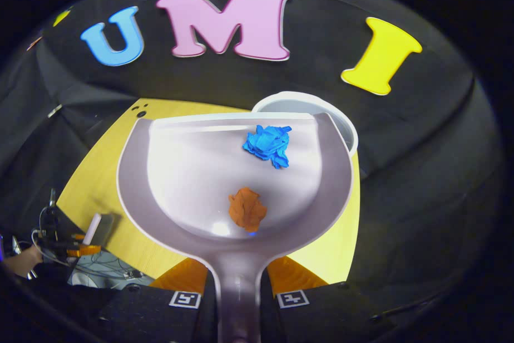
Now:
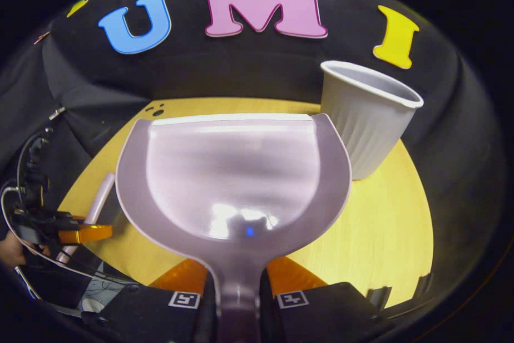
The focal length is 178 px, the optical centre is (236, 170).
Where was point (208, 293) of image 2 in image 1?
on the gripper
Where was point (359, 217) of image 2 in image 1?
hidden
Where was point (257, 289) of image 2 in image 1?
on the gripper
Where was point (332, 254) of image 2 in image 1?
hidden
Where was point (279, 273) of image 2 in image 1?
on the gripper
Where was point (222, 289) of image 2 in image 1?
on the gripper
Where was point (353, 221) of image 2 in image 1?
hidden
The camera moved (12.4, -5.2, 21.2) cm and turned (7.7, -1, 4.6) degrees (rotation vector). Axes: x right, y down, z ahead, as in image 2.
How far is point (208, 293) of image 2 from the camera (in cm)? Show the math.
In image 1: it moves with the camera, so can't triangulate
Depth ≈ 7.3 cm
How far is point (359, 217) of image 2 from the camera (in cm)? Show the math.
In image 1: hidden, so can't triangulate
Depth ≈ 26.9 cm
